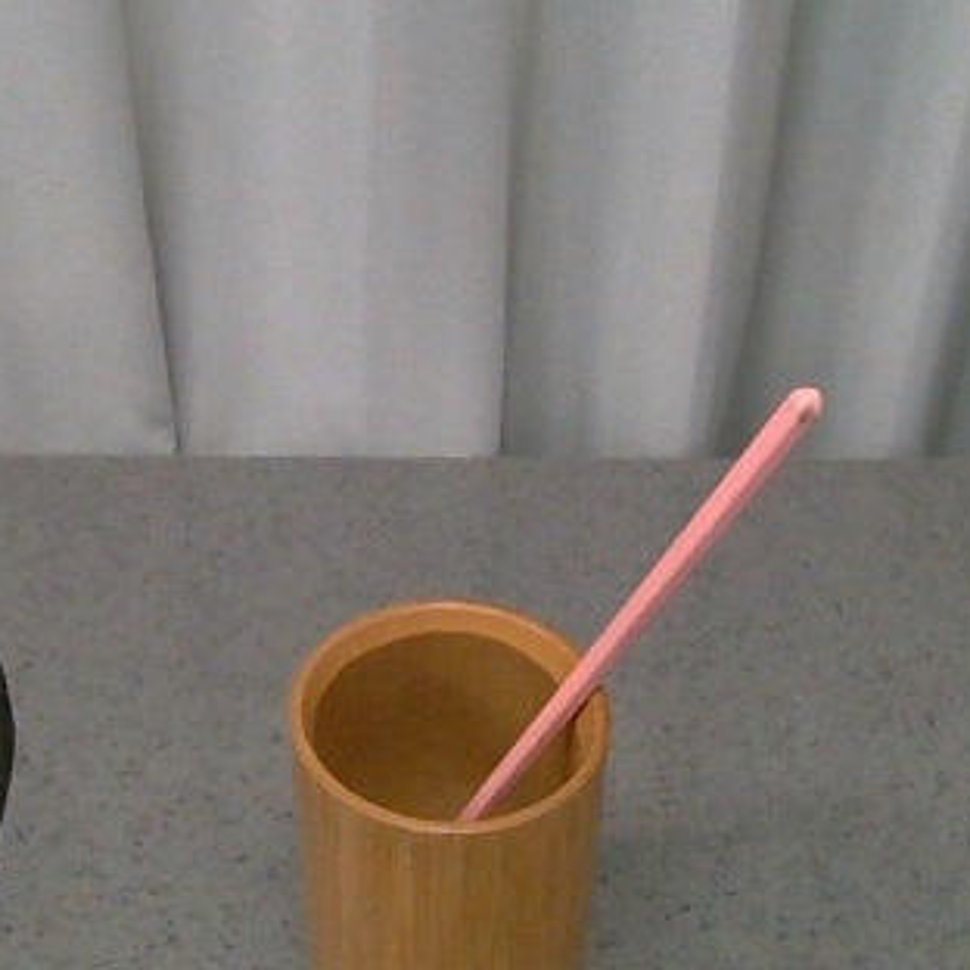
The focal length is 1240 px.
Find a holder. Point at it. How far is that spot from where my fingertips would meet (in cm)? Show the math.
Where the fingertips would meet: pixel (490, 691), depth ≈ 10.0 cm
Holder: pixel (452, 875), depth ≈ 28.3 cm
Forward = object depth − fingertip depth = 28.3 − 10.0 = 18.3 cm
Right of the fingertips ≈ 0.6 cm
Down from the fingertips ≈ 8.3 cm
Total distance = √(forward² + right² + down²) = √(18.3² + 0.6² + 8.3²) = 20.1 cm
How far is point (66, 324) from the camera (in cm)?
60.6
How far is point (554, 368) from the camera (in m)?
0.66
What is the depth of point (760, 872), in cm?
42.1
